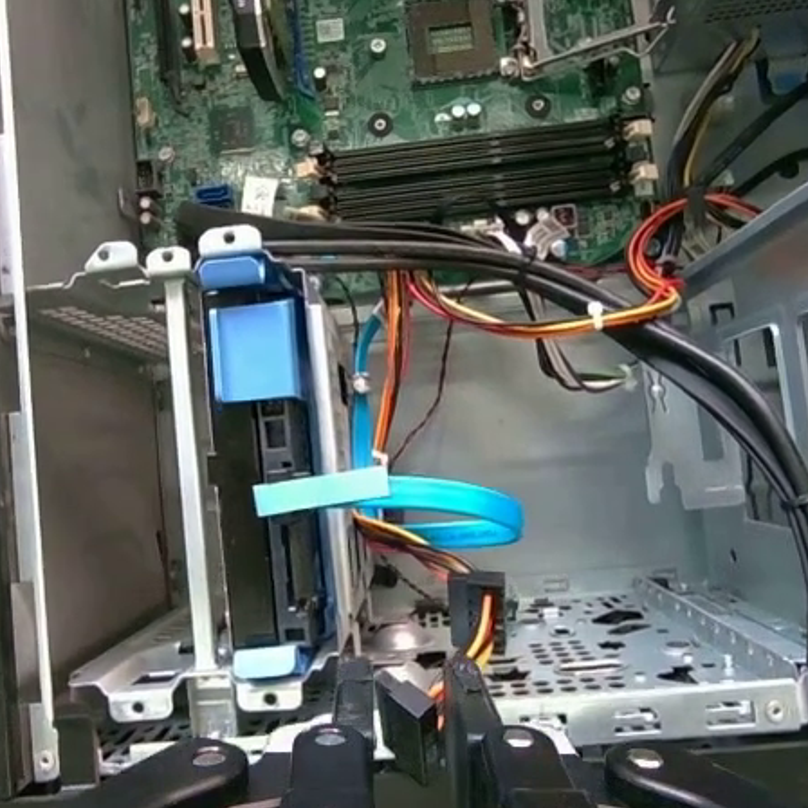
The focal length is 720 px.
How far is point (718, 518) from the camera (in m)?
0.303
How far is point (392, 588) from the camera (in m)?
0.337
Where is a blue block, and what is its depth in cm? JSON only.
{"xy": [255, 363], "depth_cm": 19.5}
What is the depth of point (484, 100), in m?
0.337
